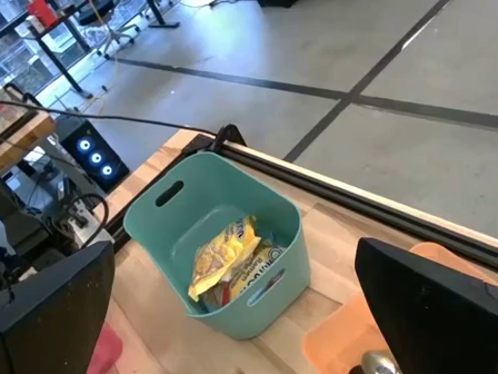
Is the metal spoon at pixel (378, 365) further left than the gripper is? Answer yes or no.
No

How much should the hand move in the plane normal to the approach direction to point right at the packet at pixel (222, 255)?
Right: 0.6 centimeters, down: 18.7 centimeters

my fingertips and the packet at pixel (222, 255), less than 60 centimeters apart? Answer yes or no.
Yes

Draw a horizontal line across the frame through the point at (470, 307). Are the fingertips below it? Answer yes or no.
No

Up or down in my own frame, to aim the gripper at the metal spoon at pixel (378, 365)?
Down

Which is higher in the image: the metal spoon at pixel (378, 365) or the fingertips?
The fingertips

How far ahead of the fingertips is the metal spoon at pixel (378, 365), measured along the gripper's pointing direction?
20.0 centimeters

